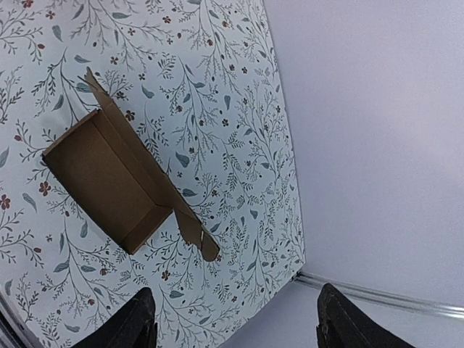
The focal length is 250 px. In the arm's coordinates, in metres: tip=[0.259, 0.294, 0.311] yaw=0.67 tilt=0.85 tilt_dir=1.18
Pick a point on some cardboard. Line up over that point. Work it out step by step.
Cardboard: at (100, 161)
Going straight down, the gripper lands at: (85, 203)
Gap right in the image ≈ 0.028 m
Gap up in the image ≈ 0.059 m
Image right, in the arm's axes = (cos(yaw), sin(yaw)) = (cos(0.67), sin(0.67)) = (0.784, 0.621)
Image up, in the arm's axes = (-sin(yaw), cos(yaw)) = (-0.621, 0.784)
Move = gap right × image right + gap up × image up = 0.028 × (0.784, 0.621) + 0.059 × (-0.621, 0.784) = (-0.015, 0.064) m
Goal = tip + move = (0.259, 0.294) + (-0.015, 0.064) = (0.244, 0.358) m
Length of the move = √((-0.015)² + 0.064²) = 0.066 m
Lined up to begin with (within 0.02 m)? 0.066 ≥ 0.02, so no
